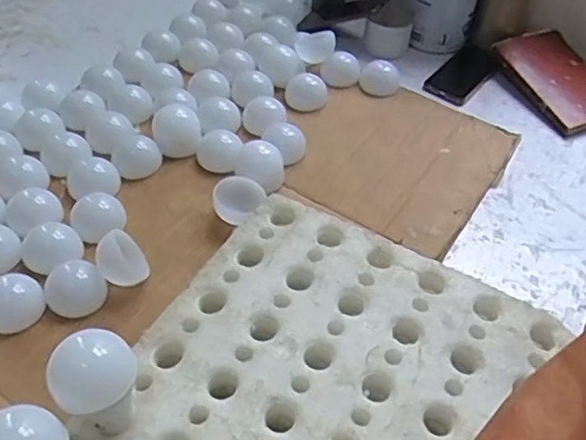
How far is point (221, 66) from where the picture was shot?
3.304 feet

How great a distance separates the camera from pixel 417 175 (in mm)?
885

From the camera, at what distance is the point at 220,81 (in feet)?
3.156

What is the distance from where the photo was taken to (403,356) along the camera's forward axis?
60.1 cm

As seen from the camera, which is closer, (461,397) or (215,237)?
(461,397)

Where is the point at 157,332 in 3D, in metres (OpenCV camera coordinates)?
(-0.131, 0.108, 0.606)

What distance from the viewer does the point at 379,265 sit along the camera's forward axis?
68.5cm

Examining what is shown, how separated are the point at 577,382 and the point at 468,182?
0.527 m

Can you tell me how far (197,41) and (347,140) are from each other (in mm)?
317

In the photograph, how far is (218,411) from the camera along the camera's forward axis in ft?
1.814

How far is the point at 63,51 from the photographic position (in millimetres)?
1047

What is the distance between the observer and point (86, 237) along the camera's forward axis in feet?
2.501

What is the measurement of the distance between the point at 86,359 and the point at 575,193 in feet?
2.320

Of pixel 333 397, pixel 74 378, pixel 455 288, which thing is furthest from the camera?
pixel 455 288

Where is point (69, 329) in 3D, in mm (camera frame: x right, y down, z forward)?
(-243, 119, 688)

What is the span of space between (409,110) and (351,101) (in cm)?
9.4

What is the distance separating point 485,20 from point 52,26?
2.482 feet

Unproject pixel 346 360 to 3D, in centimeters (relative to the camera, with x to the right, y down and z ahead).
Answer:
(5.1, 13.3, 59.1)

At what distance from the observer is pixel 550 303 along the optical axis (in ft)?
2.480

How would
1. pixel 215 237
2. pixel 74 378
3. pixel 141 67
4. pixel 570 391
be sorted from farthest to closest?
1. pixel 141 67
2. pixel 215 237
3. pixel 74 378
4. pixel 570 391

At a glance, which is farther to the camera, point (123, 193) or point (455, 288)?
point (123, 193)

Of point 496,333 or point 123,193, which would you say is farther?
point 123,193

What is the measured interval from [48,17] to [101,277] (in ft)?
2.066
